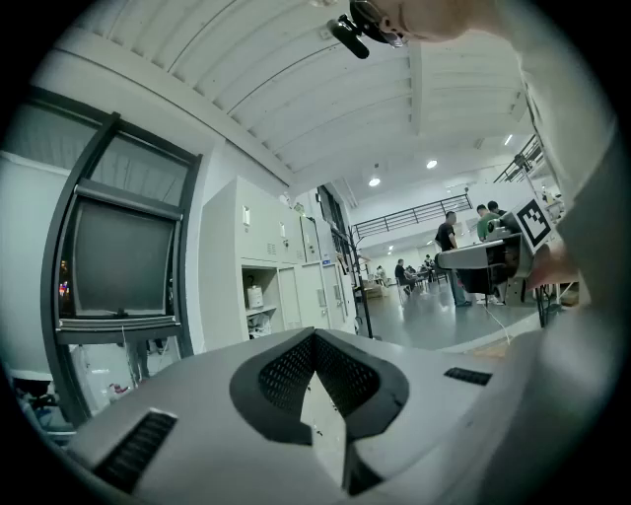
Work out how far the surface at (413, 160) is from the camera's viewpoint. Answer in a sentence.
In camera coordinates, the surface at (413, 160) has a depth of 167.8 in.
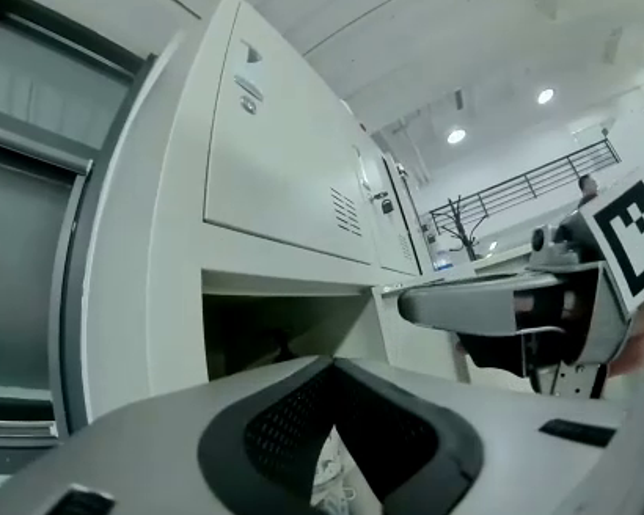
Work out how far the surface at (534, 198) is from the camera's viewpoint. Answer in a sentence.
In camera coordinates, the surface at (534, 198) has a depth of 181.2 in.
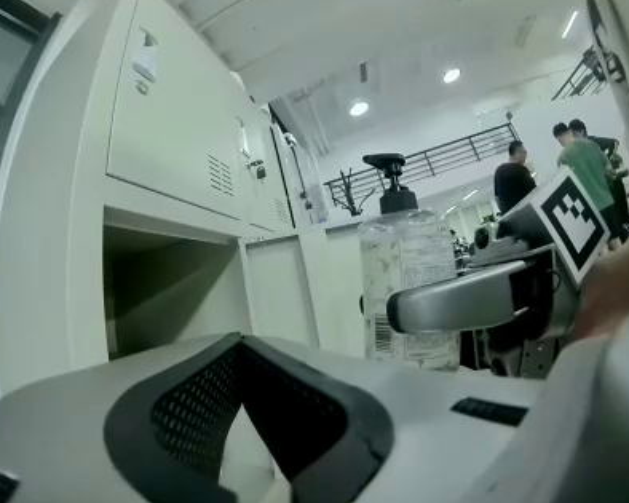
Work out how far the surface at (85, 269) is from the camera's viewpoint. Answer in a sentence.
In camera coordinates, the surface at (85, 269) has a depth of 5.0 in.
